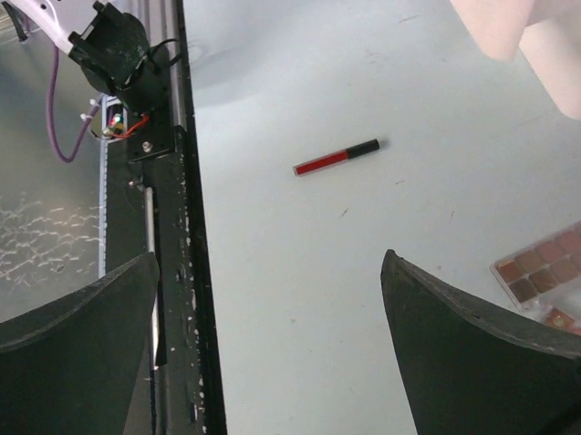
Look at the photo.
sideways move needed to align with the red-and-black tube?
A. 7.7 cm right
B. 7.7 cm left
A.
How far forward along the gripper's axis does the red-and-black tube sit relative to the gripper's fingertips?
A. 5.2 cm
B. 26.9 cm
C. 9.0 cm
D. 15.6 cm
B.
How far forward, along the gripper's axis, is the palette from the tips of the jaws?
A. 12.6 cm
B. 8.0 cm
A.
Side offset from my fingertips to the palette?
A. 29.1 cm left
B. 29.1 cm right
B.
